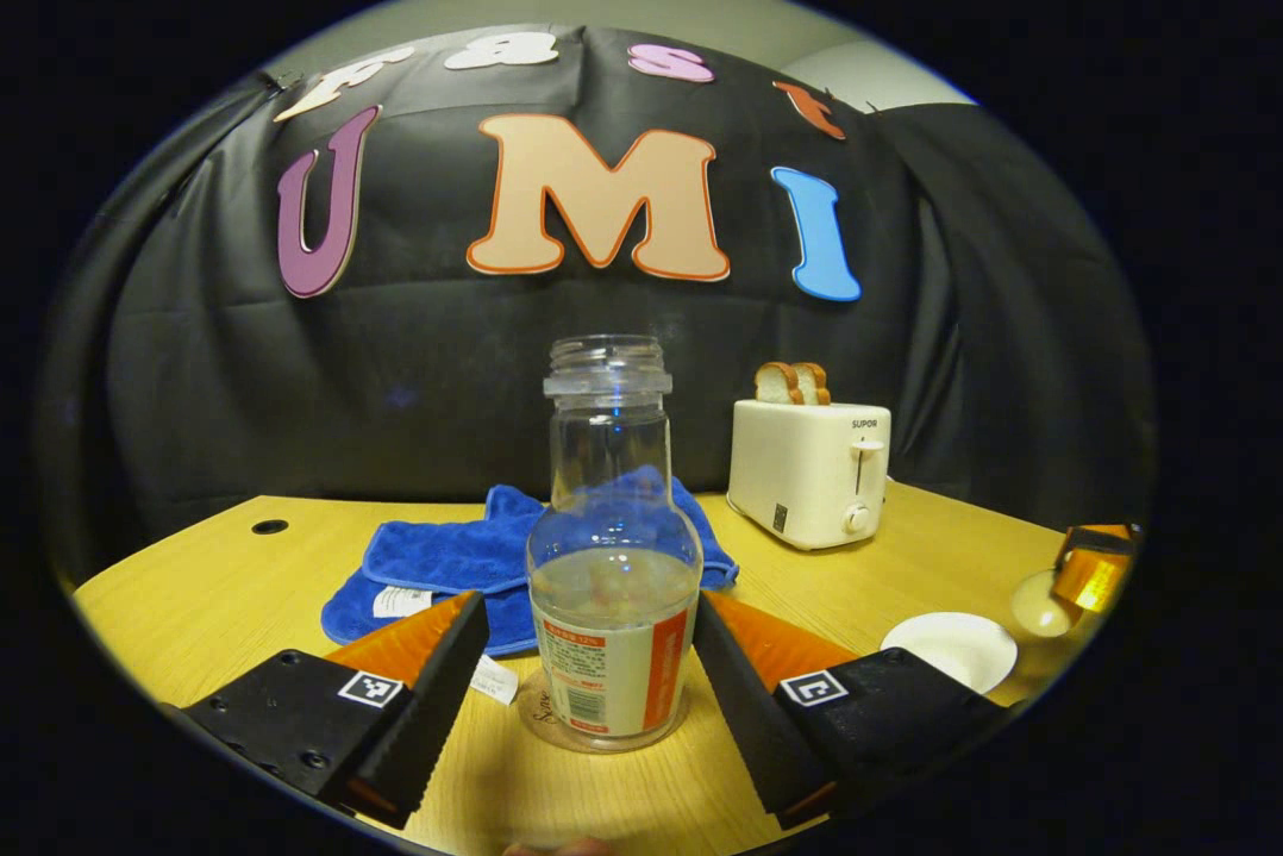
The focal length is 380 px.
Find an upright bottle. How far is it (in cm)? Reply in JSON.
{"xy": [612, 595], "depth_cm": 9.9}
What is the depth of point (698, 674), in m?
0.168
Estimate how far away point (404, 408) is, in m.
0.449
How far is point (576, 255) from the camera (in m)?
0.429
